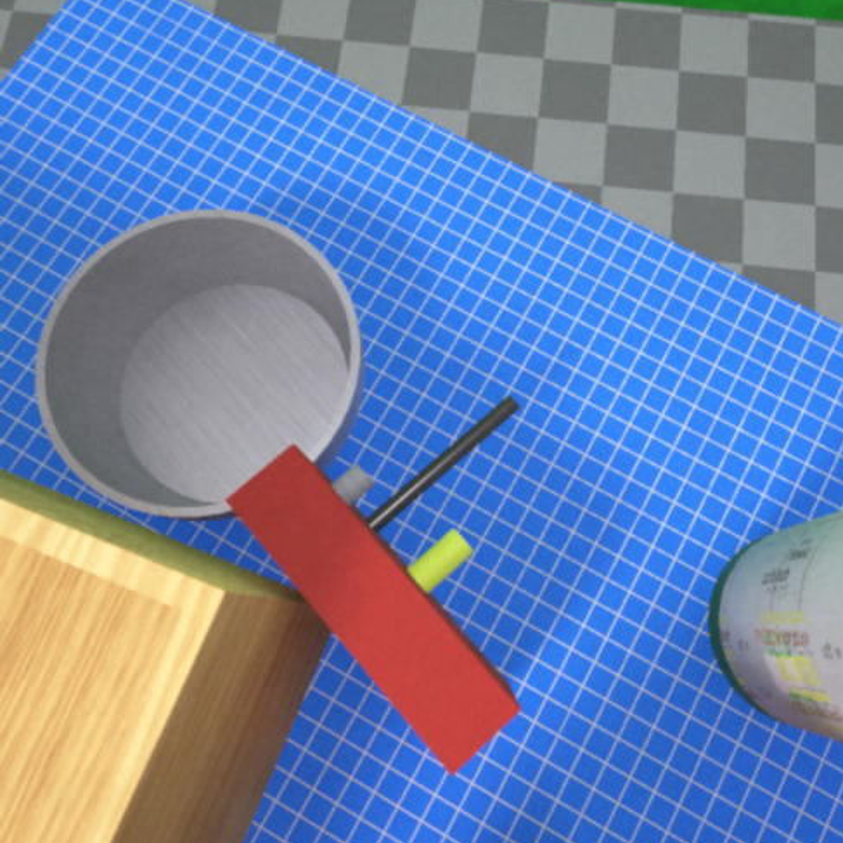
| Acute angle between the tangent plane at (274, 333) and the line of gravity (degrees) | 90 |
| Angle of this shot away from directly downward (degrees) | 14 |
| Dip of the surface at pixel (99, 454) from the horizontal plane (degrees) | 81 |
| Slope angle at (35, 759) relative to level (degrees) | 0 |
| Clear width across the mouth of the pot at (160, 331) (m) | 0.101 |
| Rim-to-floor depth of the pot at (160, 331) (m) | 0.042 |
